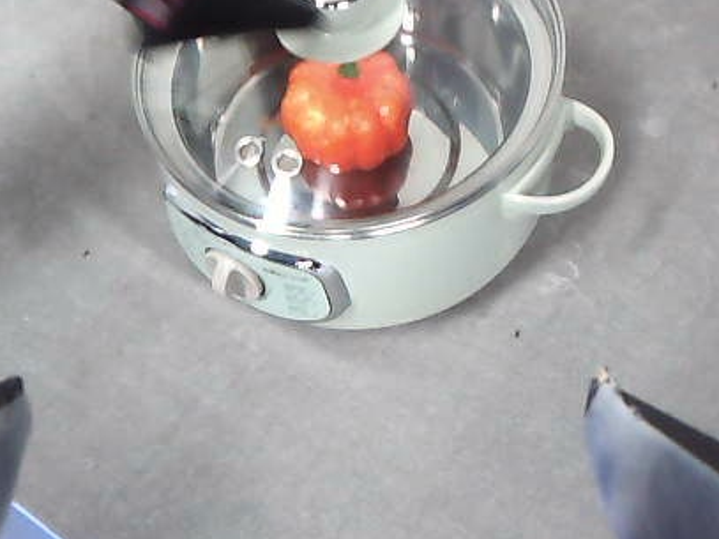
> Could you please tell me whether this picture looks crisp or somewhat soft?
Somewhat soft and slightly blurry
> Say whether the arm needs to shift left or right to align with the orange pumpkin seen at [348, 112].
right
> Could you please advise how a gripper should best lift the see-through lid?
Grip the knob on top and lift straight up
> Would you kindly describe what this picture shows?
A pale green electric pot with a glass lid sits on a grey surface with an orange-red, pumpkin-like item inside, while gripper tips are visible at the lower edges.
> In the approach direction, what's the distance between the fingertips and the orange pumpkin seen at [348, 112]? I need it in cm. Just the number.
35.1
